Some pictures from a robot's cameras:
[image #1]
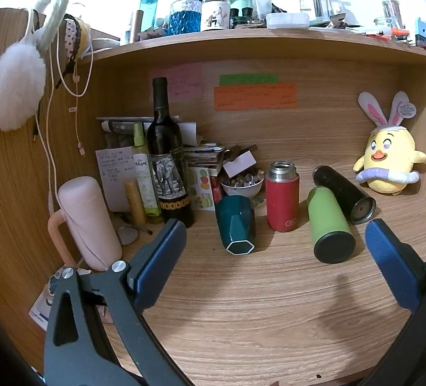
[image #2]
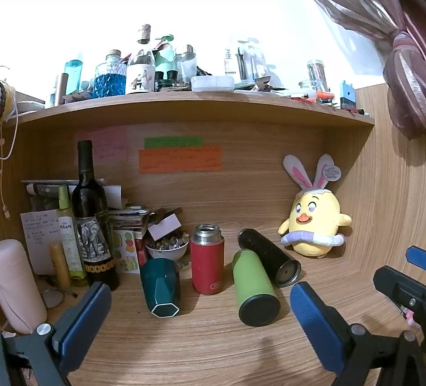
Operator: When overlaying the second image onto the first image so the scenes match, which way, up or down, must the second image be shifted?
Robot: up
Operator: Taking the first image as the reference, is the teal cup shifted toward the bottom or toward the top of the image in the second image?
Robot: toward the bottom
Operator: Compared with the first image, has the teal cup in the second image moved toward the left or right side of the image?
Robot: left
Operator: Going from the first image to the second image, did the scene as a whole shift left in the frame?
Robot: yes
